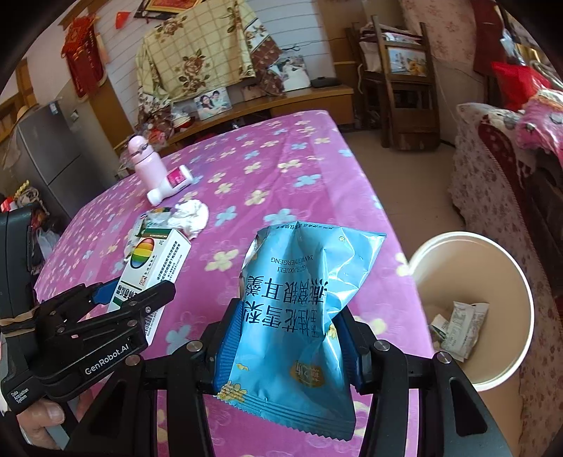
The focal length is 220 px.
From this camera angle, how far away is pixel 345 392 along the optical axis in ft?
0.229

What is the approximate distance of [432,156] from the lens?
1.045 metres

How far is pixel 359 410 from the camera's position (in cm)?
12.6

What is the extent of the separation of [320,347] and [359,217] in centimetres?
20.8

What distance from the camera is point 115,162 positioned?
158.6 centimetres

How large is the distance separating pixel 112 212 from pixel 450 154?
1.816 metres

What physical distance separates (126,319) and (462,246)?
0.462m

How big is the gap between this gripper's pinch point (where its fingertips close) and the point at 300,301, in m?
0.031

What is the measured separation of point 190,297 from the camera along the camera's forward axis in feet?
0.787

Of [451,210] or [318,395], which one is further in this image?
[451,210]

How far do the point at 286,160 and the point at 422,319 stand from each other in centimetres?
36.2

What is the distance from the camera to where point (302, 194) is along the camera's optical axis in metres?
0.314

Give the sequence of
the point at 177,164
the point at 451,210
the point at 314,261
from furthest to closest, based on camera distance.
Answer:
the point at 451,210, the point at 177,164, the point at 314,261

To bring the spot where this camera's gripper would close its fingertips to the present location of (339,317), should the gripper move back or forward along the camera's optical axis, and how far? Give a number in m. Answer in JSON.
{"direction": "back", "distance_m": 0.038}

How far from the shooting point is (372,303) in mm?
184

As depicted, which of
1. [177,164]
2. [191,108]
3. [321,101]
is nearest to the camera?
[177,164]

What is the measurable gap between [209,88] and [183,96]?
8.48 inches

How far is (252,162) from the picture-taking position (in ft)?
1.434

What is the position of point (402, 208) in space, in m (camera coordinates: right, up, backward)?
(0.519, 0.179, -0.843)

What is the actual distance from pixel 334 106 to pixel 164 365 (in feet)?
4.917

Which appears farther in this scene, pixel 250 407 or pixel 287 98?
pixel 287 98

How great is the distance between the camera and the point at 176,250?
174mm

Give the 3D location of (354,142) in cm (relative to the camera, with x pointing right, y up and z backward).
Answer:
(49.0, 74.6, -132.8)

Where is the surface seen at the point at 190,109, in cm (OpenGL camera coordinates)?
(-71.7, 107.7, -129.2)

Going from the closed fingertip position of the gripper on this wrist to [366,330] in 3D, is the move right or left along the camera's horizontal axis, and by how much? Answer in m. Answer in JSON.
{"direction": "right", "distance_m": 0.034}

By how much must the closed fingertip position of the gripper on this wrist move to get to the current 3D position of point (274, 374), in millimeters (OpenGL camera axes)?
(-5, -21, 42)

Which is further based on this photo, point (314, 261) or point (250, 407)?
point (314, 261)
